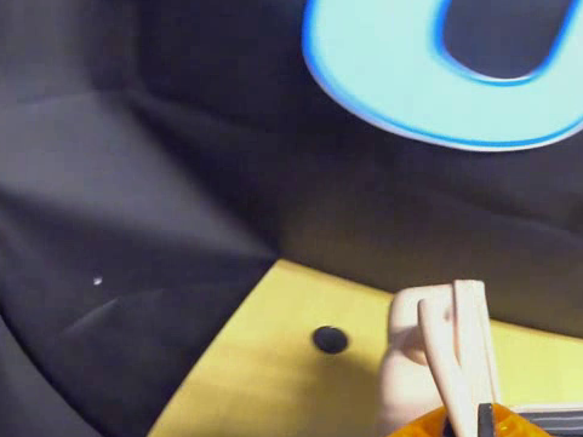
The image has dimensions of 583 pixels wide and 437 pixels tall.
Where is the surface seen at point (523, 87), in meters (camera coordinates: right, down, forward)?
(0.192, -0.137, 0.280)

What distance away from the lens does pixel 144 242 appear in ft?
1.82

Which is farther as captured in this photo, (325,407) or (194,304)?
(194,304)

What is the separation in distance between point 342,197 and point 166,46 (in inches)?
11.78

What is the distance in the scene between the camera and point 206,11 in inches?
13.98

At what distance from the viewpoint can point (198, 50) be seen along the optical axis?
0.39 m

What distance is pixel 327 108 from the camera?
378 mm

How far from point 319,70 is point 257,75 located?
0.07m

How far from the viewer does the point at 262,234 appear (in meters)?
0.58

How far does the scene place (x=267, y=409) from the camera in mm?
429

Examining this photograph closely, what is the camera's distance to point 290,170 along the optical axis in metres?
0.46

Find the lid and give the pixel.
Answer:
[462, 354]

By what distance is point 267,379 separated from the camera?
469mm

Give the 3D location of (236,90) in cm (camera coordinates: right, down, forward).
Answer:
(-7.0, -15.2, 40.3)

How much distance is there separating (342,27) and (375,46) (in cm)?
3.7

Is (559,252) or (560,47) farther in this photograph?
(559,252)

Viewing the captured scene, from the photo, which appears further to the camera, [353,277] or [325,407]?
[353,277]

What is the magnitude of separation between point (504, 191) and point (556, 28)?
20.5cm
